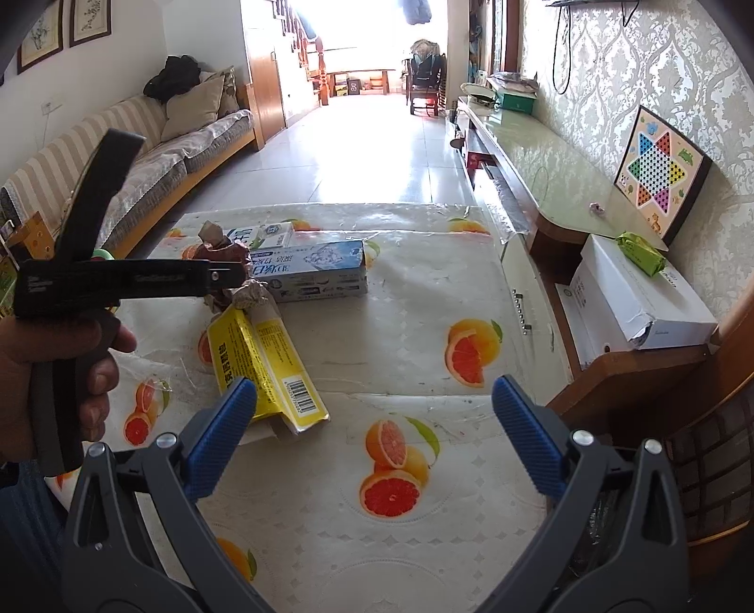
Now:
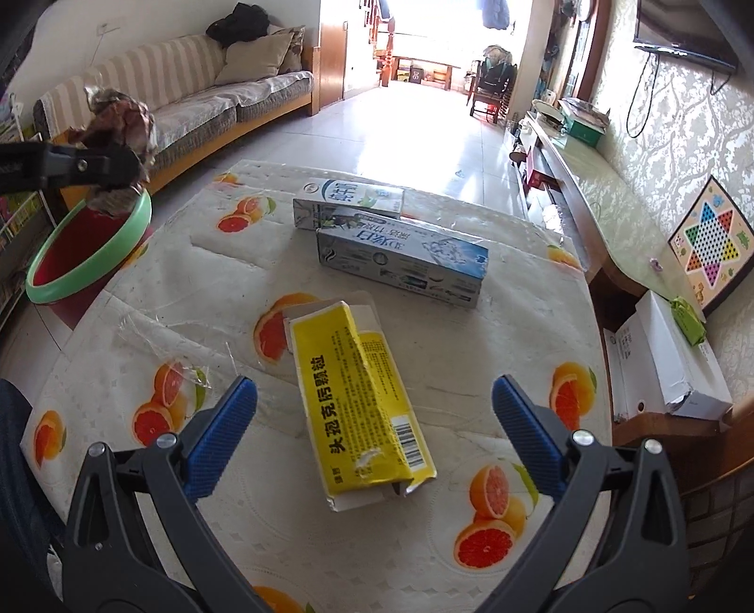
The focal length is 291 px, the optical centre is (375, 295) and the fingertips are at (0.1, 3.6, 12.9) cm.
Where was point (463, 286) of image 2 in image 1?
[347, 279]
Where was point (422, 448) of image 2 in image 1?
[315, 397]
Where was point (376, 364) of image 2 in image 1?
[274, 342]
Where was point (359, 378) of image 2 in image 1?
[242, 349]
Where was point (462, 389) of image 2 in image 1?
[353, 360]
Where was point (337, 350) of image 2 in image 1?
[231, 335]
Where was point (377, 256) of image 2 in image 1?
[272, 282]
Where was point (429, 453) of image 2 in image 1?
[321, 401]
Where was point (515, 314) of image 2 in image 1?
[407, 288]
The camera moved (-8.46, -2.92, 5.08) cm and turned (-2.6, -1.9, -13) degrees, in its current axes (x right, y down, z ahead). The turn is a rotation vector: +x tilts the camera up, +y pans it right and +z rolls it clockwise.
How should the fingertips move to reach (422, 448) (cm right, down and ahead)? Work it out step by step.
In image 1: (315, 397)
Lens distortion: too large to triangulate
Depth by eye ≈ 15.8 cm
Right of the camera ≈ 2.9 cm
Down from the camera ≈ 9.3 cm
Offset = (right, down, depth) − fingertips = (2.9, 9.3, 15.8) − (0.1, 3.6, 12.9) = (2.8, 5.7, 2.9) cm
If I closed now, would that point be between the fingertips? no
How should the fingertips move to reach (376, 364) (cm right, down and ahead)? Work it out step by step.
In image 1: (274, 342)
Lens distortion: too large to triangulate
Depth by eye ≈ 18.6 cm
Right of the camera = (x − centre x) × depth ÷ focal length = (376 − 375) × 18.6 ÷ 291 = 0.1 cm
Down from the camera = (y − centre y) × depth ÷ focal length = (364 − 295) × 18.6 ÷ 291 = 4.4 cm
Offset = (right, down, depth) − fingertips = (0.1, 4.4, 18.6) − (0.1, 3.6, 12.9) = (0.0, 0.8, 5.7) cm
If I closed now, would that point be between the fingertips? no
